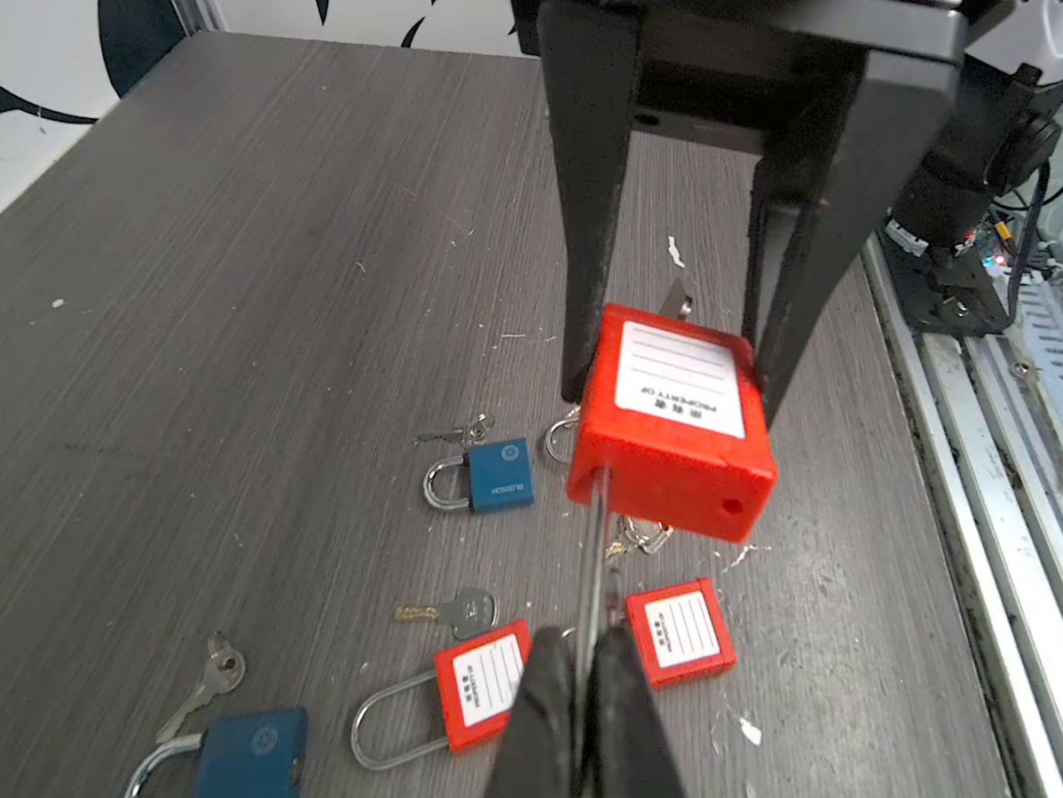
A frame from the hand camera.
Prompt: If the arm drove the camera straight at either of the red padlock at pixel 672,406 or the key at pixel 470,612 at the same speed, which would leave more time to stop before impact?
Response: The key

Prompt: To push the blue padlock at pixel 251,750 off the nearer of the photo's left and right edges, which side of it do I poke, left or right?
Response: Right

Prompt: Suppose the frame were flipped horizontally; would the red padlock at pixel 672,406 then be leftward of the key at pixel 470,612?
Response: Yes

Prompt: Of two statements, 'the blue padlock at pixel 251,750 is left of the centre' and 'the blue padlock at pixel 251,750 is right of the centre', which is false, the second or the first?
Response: The second

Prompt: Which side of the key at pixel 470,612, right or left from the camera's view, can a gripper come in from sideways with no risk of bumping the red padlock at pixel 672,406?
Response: Left

